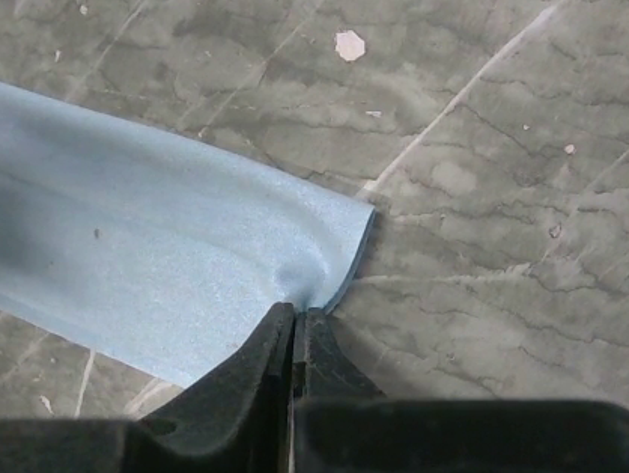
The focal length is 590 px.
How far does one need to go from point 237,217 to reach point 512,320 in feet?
0.240

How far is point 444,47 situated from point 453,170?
2.8 cm

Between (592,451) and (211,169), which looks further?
(211,169)

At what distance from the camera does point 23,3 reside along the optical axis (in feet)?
0.550

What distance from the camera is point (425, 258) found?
142 mm

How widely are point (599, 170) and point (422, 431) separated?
0.109 m

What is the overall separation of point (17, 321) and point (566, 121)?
166 mm

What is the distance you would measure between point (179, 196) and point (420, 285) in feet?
0.223

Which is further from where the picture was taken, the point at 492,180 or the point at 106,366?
the point at 106,366

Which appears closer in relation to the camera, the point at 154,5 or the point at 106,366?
the point at 154,5

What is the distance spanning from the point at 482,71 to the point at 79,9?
109mm

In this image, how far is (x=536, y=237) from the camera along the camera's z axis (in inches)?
5.24

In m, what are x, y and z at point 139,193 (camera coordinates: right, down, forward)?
(-0.048, -0.012, 0.164)

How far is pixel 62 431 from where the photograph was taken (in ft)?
0.114

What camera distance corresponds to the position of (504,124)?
13.2 centimetres

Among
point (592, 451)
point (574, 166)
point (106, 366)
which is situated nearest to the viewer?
point (592, 451)

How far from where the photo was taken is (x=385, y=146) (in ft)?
0.463

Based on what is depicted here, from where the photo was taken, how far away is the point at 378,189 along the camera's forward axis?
0.469 feet

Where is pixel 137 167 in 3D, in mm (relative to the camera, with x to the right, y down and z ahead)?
(-48, -19, 163)

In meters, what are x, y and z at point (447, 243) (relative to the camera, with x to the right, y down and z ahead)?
(0.031, 0.002, 0.140)

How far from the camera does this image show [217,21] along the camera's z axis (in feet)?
0.493

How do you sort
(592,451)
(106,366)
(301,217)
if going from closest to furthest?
1. (592,451)
2. (301,217)
3. (106,366)

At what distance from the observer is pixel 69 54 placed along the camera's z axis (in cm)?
16.5
